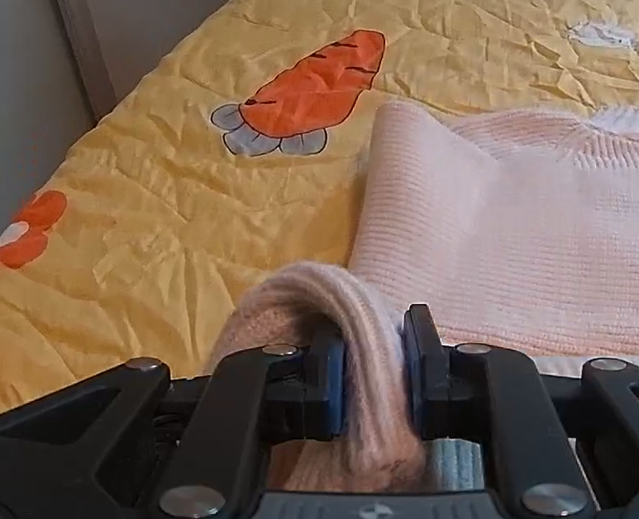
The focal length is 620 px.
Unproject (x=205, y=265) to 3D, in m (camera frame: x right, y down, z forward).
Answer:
(-0.065, 0.004, 0.352)

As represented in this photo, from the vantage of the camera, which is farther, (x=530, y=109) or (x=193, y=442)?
(x=530, y=109)

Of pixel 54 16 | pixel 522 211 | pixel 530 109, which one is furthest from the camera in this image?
pixel 54 16

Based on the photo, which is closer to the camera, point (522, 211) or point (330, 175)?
point (522, 211)

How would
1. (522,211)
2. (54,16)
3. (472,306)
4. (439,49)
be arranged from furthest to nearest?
(54,16) > (439,49) > (522,211) > (472,306)

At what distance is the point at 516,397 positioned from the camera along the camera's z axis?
0.292 ft

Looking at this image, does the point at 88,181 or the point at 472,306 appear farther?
the point at 88,181

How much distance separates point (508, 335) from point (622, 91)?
0.285 m

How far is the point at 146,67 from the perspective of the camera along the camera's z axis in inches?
41.74

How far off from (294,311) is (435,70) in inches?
15.82

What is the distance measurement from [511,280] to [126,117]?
0.339m

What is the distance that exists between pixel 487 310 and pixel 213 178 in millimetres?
212

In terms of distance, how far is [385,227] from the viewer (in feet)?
1.035

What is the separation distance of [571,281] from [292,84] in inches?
11.85

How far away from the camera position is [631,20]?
0.533 m

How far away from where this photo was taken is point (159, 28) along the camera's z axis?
42.61 inches

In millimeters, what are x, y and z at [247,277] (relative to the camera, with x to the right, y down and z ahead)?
(-40, 10, 341)

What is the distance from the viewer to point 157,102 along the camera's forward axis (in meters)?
0.493

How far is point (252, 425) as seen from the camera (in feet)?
0.275

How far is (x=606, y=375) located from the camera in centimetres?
9.3

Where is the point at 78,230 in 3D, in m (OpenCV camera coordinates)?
(-0.158, -0.015, 0.384)

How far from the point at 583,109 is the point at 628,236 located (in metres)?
0.171

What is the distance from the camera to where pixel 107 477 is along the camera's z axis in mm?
70
